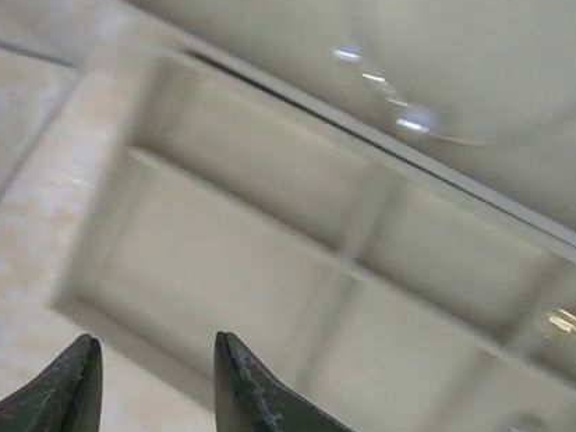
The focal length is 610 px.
Query: What's the camera depth reading for the point at (92, 188)?
Result: About 28.6 cm.
Query: Estimate the distance between the camera and the point at (60, 188).
Result: About 28.9 cm.
Query: how about the point at (513, 119), is it farther than 17 cm from the camera
Reply YES or NO.
Result: YES.
Query: What's the distance from my viewpoint to the point at (208, 232)?
Result: About 27.7 cm.
Query: Calculate the distance from the point at (208, 232) to the point at (60, 188).
Result: About 8.0 cm.
Query: At what distance from the camera does the point at (456, 269) appear?
Result: About 26.3 cm.
Query: depth from camera for the point at (320, 173)
Result: About 26.8 cm.
Query: How far does the camera sit from the point at (179, 229)?
Result: About 27.9 cm.
